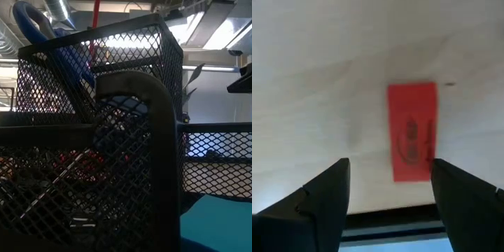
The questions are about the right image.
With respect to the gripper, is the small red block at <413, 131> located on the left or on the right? Right, judging by the image.
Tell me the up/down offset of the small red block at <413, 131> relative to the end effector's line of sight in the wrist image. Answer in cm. Estimate: 1.7 centimeters up.
